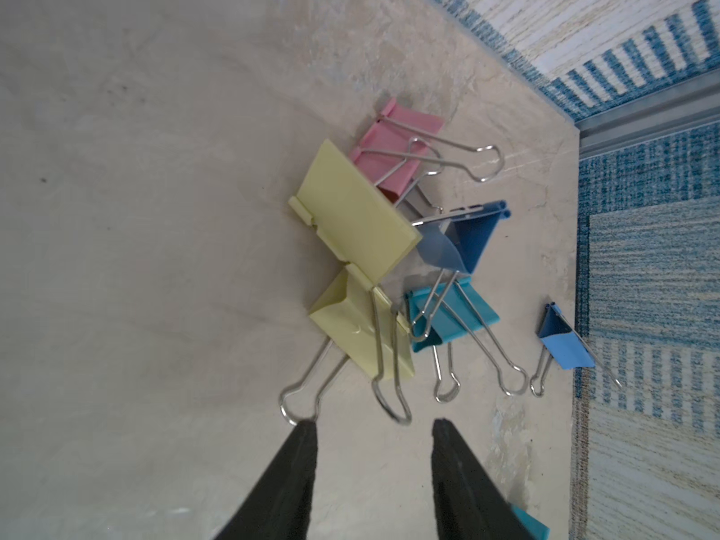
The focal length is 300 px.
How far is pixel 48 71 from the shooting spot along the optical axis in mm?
100

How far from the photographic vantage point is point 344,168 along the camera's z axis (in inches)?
4.65

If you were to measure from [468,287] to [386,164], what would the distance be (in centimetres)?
9.5

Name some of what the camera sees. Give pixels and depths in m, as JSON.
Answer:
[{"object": "teal clip", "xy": [453, 312], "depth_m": 0.167}]

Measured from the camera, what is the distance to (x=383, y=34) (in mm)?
170

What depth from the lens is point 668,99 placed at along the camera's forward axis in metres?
0.274

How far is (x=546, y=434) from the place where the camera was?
255 mm

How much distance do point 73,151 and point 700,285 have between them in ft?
1.420

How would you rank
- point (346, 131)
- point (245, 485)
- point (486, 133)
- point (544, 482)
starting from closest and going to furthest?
1. point (245, 485)
2. point (346, 131)
3. point (486, 133)
4. point (544, 482)

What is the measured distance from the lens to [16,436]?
0.096 metres

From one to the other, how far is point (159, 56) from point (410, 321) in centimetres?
15.1

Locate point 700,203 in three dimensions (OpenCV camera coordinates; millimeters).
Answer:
(315, -57, 263)

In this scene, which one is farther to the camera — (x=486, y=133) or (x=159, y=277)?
(x=486, y=133)

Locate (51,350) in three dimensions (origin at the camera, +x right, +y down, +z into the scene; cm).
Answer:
(-9.5, 2.3, 10.0)

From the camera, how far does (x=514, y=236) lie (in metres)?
0.235

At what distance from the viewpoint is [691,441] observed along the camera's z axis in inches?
10.05

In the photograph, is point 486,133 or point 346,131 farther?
point 486,133

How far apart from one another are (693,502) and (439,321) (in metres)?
0.307
